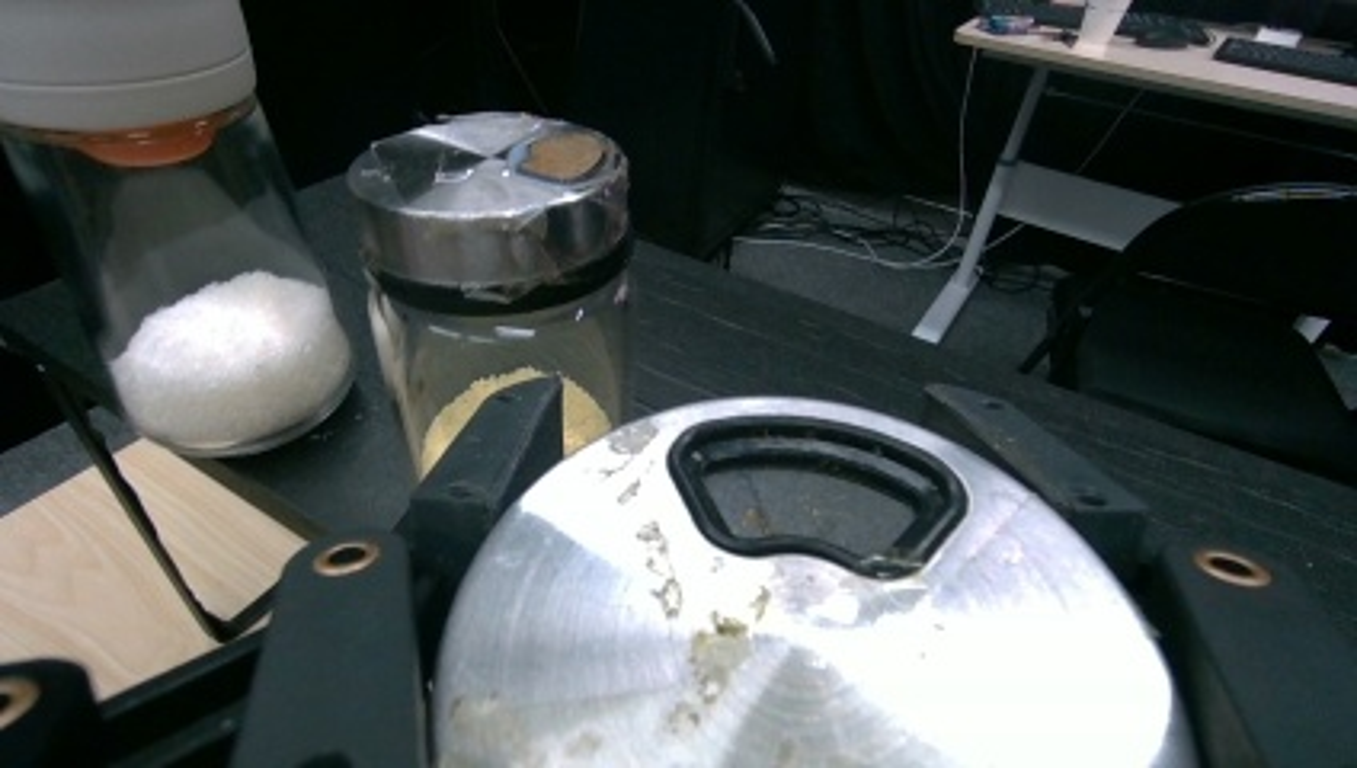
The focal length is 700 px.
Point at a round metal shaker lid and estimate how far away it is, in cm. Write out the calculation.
Pixel: (488, 190)
Opposite edges: (360, 206), (625, 206)
Apparent span = 625 - 360 = 265 px
Physical span ≈ 4.8 cm
Depth = focal length × physical span / apparent span = 700 × 4.8 / 265 = 12.7 cm
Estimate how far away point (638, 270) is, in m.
0.319
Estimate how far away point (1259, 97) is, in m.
1.161
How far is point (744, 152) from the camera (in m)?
1.893
